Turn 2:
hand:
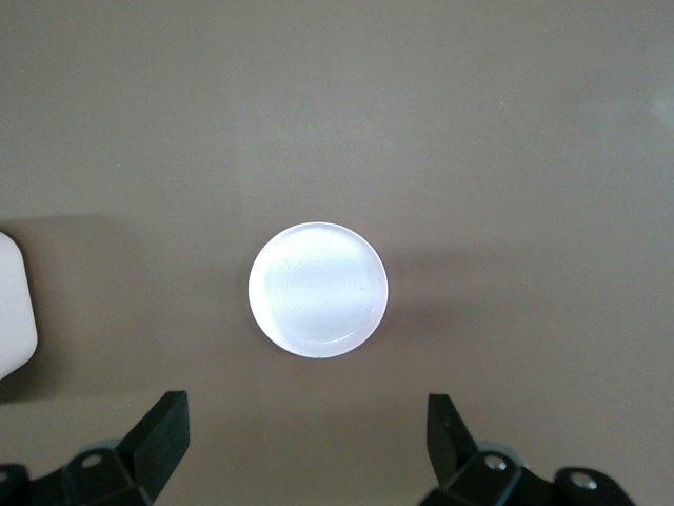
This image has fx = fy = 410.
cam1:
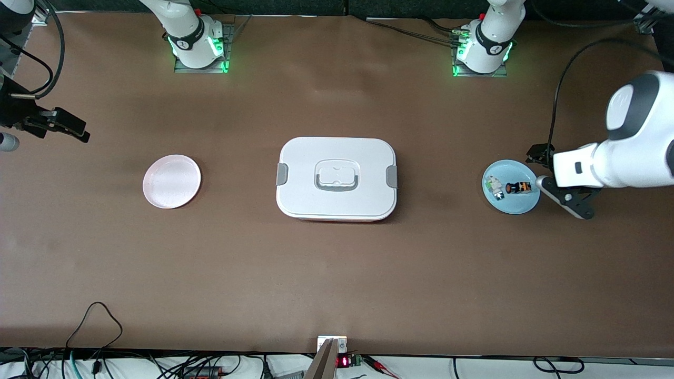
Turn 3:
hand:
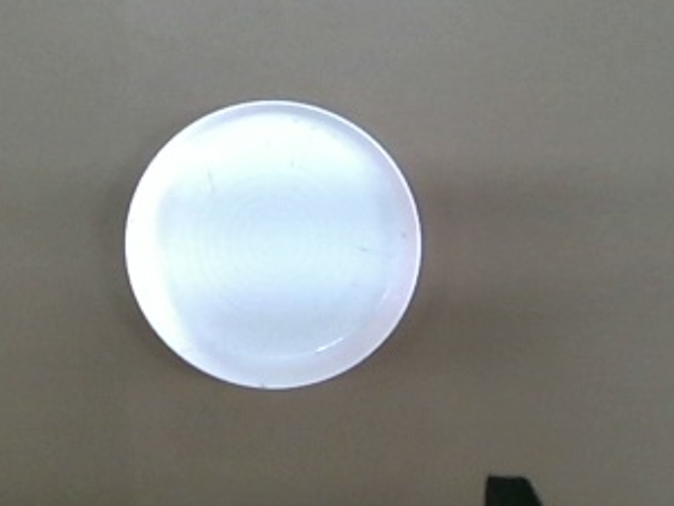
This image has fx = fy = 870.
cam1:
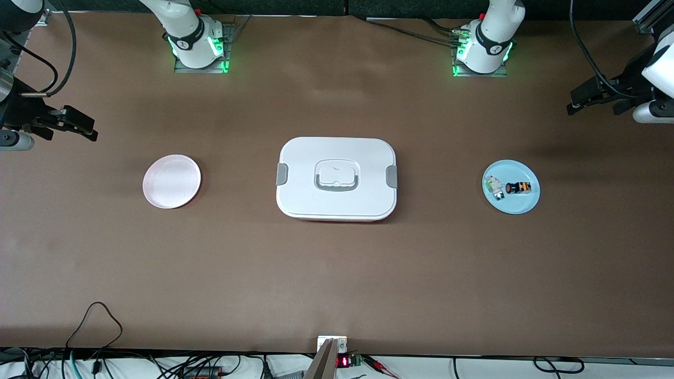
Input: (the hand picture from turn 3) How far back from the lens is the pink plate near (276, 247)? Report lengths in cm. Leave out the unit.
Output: 56.1
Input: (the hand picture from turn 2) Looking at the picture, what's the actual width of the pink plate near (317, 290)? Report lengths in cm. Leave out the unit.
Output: 18.6
